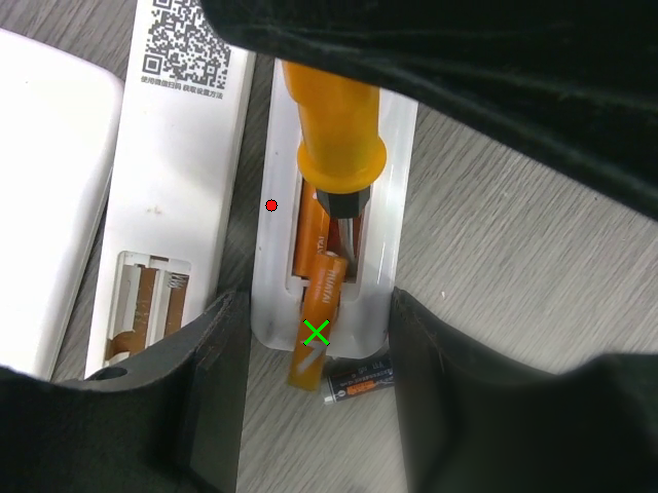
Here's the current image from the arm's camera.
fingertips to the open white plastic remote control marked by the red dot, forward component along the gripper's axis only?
0.015 m.
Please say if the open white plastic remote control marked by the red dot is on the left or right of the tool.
Left.
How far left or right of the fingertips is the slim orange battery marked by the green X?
Left by 0.001 m.
